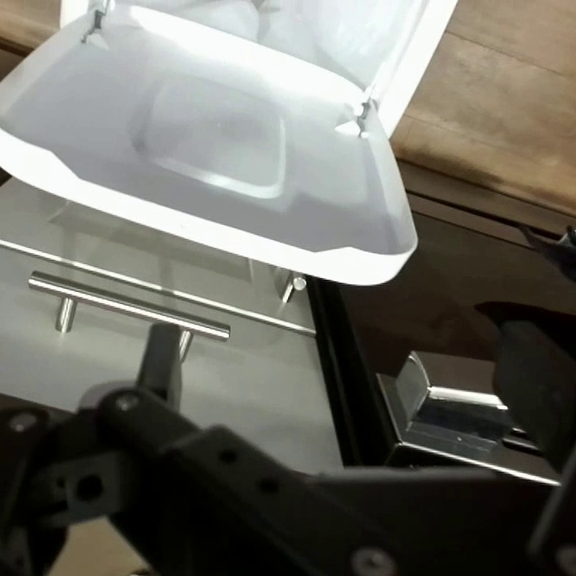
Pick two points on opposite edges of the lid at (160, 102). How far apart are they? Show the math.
Real size ≈ 29.1 cm
Edge pixels: (6, 77), (388, 139)
Size in the image = √((388 − 6)² + (139 − 77)²) = 387 px
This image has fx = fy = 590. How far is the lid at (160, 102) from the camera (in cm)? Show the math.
Distance from the camera = focal length × real size / size in the image = 590 × 29.1 / 387 = 44.4 cm
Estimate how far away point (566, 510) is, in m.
0.078
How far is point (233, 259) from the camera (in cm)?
55.0
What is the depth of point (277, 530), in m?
0.075
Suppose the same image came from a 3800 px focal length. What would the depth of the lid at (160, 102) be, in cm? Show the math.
Distance from the camera = focal length × real size / size in the image = 3800 × 29.1 / 387 = 285.7 cm
